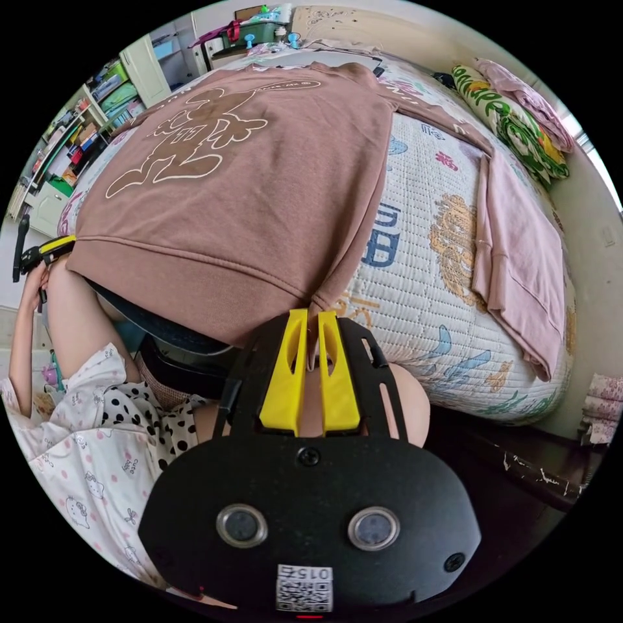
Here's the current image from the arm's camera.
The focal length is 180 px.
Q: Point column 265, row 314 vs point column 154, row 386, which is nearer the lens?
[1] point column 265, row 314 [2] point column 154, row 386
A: 1
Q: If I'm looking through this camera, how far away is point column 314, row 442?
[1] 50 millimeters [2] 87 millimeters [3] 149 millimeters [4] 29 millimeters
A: 1
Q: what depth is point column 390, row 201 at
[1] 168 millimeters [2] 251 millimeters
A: 2
